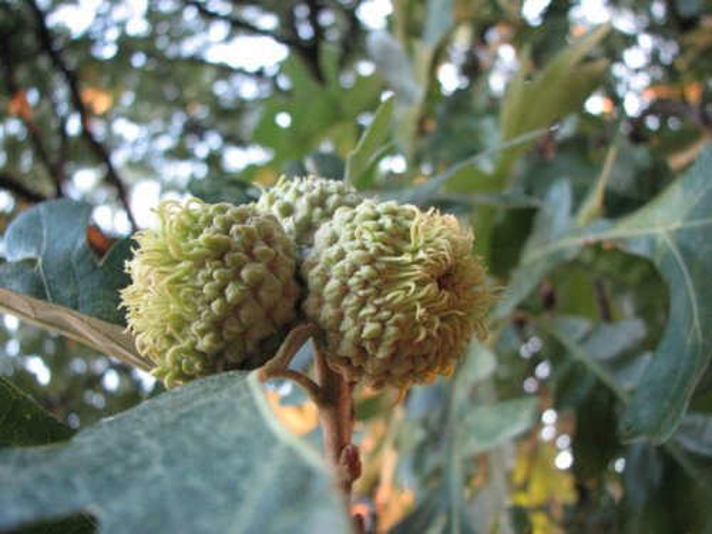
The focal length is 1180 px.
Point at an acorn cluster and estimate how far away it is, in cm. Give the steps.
Location: (305, 274)
Edges: (126, 288), (484, 288)
Span in the image = 484 − 126 = 358 px
Physical span ≈ 5.2 cm
Distance = focal length × physical span ÷ span in the image = 1180 × 5.2 ÷ 358 = 17.1 cm
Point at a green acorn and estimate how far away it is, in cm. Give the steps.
Location: (395, 294)
Edges: (348, 208), (439, 373)
Span in the image = √((439 − 348)² + (373 − 208)²) = 188 px
Physical span ≈ 2.7 cm
Distance = focal length × physical span ÷ span in the image = 1180 × 2.7 ÷ 188 = 16.9 cm
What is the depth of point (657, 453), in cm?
23.5
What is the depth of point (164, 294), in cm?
17.0
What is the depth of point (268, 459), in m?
0.12
